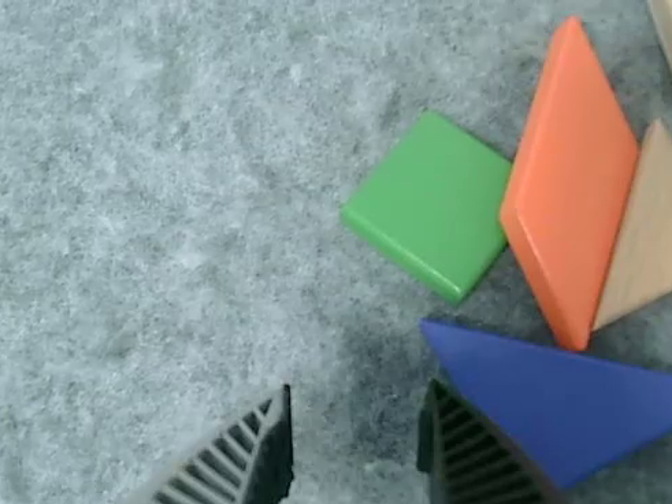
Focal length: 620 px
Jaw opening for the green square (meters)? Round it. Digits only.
0.03
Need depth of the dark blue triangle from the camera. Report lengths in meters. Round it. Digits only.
0.12
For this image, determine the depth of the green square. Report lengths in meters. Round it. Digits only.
0.13
